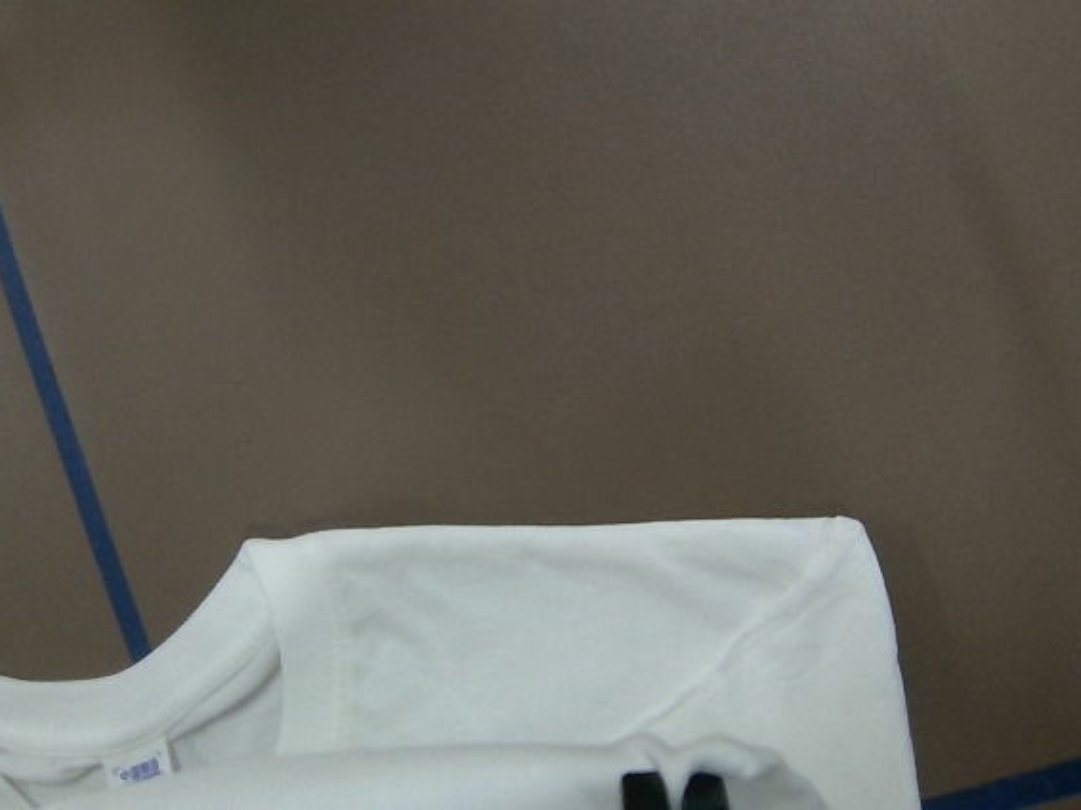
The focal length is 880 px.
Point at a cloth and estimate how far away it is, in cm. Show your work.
Location: (570, 656)
Endpoints: (138, 663), (896, 663)
Apparent size = 896 - 138 = 758 px
Real size ≈ 26.9 cm
Distance = focal length * real size / apparent size = 880 * 26.9 / 758 = 31.2 cm
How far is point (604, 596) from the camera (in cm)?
28.6
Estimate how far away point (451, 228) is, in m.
0.300
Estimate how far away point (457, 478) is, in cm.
30.0
